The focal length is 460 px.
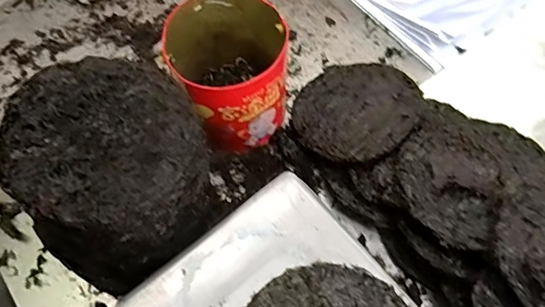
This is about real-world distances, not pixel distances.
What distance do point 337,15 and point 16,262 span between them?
2.163ft

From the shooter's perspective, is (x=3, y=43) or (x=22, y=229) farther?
(x=3, y=43)

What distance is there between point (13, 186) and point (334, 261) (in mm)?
318

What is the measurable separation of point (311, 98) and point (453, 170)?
260 mm

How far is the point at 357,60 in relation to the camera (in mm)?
797

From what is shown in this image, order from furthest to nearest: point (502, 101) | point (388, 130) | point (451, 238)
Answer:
point (502, 101)
point (388, 130)
point (451, 238)

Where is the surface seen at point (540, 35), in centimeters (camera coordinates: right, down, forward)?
(50.7, -22.4, 83.9)

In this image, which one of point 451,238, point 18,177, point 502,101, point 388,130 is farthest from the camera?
point 502,101

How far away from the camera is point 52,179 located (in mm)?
450

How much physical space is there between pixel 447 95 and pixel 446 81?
24 millimetres

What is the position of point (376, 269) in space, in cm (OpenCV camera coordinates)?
(10.7, 11.9, 47.2)

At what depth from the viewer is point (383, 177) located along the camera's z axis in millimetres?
632

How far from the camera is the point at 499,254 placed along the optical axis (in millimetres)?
515

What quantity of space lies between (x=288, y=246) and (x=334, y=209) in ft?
0.691

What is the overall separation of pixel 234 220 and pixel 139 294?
0.119 meters

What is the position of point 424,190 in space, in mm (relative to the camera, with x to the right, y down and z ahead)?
(199, 48, 591)

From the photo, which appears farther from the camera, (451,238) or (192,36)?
(192,36)

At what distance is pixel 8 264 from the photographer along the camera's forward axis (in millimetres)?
654

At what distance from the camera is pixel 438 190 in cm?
58.5

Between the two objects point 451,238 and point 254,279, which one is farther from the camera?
point 451,238

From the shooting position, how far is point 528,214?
1.745 ft

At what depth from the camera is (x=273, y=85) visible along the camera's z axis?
60.8 centimetres

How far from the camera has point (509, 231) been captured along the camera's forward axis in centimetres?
52.7
